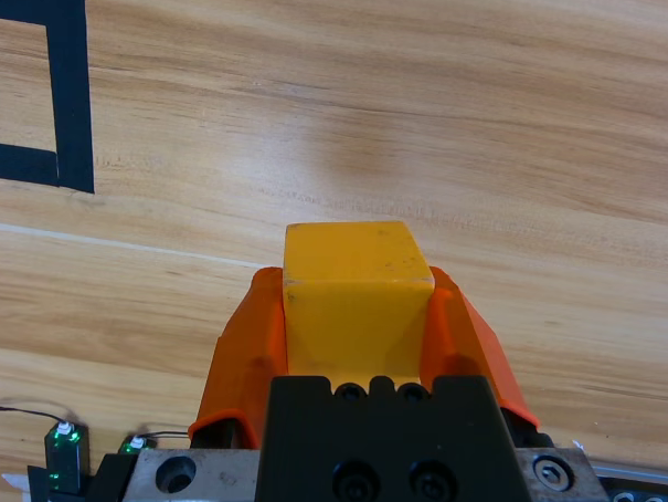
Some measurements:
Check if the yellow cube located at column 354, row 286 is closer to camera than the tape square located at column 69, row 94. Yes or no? Yes.
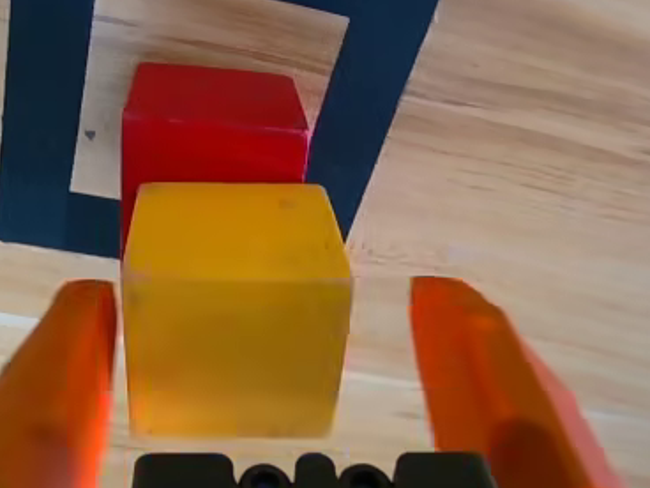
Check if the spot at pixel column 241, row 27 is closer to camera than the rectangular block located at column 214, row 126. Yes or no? No.
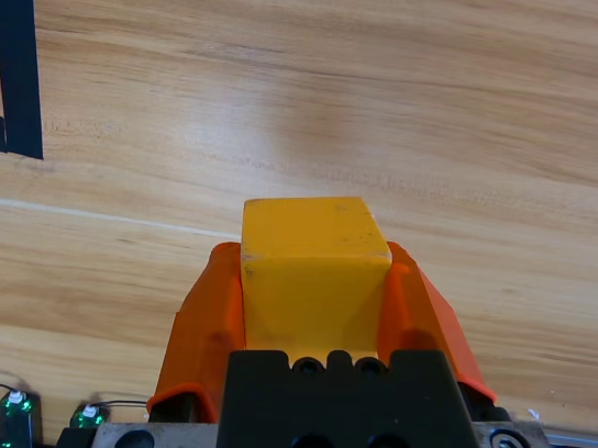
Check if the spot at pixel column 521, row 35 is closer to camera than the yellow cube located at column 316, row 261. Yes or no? No.
